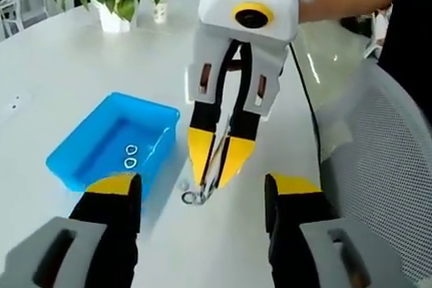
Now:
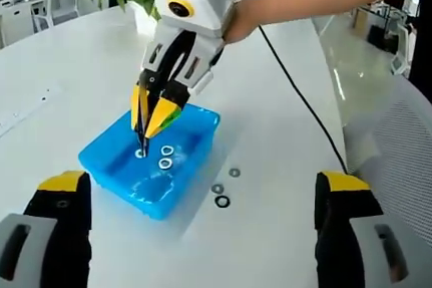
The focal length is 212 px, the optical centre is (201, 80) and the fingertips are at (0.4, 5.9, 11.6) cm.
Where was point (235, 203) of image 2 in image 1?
[201, 199]
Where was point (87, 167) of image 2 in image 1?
[54, 172]
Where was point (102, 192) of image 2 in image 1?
[72, 195]
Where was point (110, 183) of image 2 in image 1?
[78, 185]
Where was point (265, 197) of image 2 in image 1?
[231, 191]
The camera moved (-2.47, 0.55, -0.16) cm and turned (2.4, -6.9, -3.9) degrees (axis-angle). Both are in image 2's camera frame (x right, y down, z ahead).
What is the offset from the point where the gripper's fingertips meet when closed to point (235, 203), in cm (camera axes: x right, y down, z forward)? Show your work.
Match in image 1: (201, 199)
Lens distortion: too large to triangulate
Estimated depth ≈ 22.9 cm
Right of the camera ≈ 4.2 cm
Down from the camera ≈ 15.2 cm
From the fingertips = (right, down, depth) - fingertips = (4.2, 15.2, 22.9) - (0.4, 5.9, 11.6) = (3.8, 9.3, 11.3) cm
If I closed now, would that point be between the fingertips? no
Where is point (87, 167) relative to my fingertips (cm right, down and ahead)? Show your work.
Match in image 1: (54, 172)
Lens distortion: too large to triangulate
Estimated depth ≈ 20.3 cm
Right of the camera ≈ -13.0 cm
Down from the camera ≈ 9.9 cm
From the fingertips = (right, down, depth) - fingertips = (-13.0, 9.9, 20.3) - (0.4, 5.9, 11.6) = (-13.4, 4.0, 8.7) cm
If I closed now, would that point be between the fingertips? no
